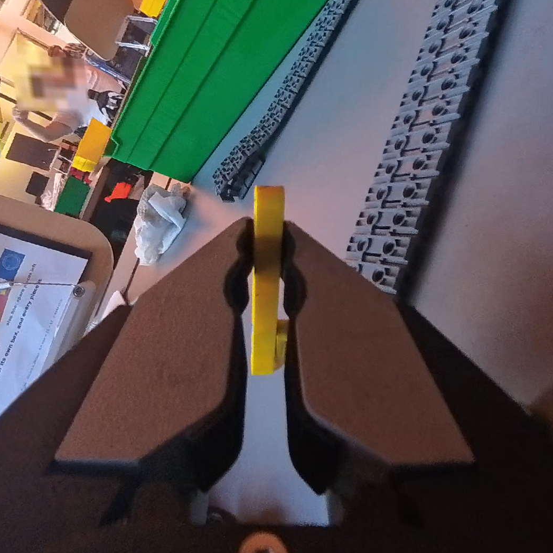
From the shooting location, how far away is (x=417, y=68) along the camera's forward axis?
7.79 inches

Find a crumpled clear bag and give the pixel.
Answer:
(158, 225)

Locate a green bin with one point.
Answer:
(233, 38)

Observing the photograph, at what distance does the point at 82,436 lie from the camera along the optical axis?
0.068 m

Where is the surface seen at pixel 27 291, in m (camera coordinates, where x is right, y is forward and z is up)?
(-0.263, 0.440, -0.015)

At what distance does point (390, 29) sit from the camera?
247mm

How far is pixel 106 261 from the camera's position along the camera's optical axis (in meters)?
0.459

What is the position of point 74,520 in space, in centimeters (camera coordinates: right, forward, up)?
(-2.7, 5.7, -3.3)

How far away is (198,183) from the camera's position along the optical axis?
484 mm

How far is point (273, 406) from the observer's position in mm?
209

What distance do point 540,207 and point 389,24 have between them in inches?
6.90

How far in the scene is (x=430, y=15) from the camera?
21.8cm

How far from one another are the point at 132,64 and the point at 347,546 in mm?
2236

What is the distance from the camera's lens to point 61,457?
0.065 metres

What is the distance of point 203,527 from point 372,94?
23.6 centimetres
